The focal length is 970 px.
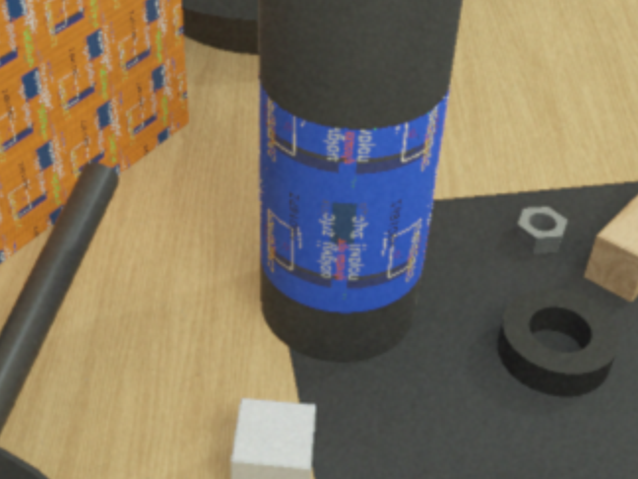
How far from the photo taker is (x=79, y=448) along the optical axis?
1.559 feet

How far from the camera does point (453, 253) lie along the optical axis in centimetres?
58.8

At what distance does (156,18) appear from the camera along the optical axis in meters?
0.594

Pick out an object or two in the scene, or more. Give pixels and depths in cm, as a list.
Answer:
- cube (272, 454): 43.7 cm
- bottle (357, 42): 38.6 cm

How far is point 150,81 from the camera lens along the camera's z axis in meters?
0.616

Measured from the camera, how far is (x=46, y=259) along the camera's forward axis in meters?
0.482

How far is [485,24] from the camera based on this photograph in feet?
2.560
